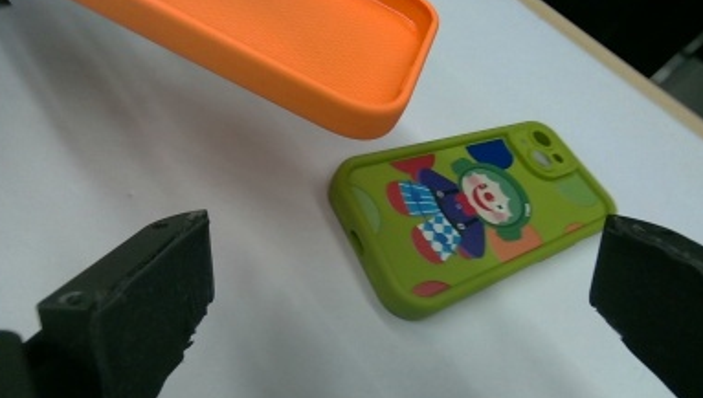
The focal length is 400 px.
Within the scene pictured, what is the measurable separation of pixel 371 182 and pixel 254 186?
1.98 inches

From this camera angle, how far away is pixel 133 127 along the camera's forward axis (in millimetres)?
171

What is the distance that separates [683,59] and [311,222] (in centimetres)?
165.0

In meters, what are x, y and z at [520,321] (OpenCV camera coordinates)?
(0.072, 0.053, 0.168)

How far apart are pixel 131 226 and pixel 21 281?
0.114ft

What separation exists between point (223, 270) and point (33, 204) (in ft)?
0.23

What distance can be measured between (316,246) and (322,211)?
1.7 cm

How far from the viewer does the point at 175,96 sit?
0.19 meters

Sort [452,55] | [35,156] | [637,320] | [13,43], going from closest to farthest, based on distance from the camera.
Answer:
[637,320], [35,156], [13,43], [452,55]

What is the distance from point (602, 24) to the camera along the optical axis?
3.981 ft

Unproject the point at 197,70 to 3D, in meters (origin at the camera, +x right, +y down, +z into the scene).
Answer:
(-0.077, -0.064, 0.199)

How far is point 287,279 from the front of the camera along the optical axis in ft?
0.50

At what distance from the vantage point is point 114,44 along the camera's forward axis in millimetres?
194

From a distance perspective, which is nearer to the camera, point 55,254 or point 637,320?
point 637,320

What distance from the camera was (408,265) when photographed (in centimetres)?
15.6

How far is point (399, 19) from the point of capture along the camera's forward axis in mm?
148

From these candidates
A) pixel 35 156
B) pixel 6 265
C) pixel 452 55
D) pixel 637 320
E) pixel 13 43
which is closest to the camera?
pixel 637 320

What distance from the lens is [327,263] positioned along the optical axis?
0.16m

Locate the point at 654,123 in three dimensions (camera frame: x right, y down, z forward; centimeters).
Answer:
(23.1, -5.7, 29.5)

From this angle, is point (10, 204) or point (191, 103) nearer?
point (10, 204)

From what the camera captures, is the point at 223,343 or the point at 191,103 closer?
the point at 223,343

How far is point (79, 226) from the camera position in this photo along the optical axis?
0.14 m

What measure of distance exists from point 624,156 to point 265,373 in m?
0.26
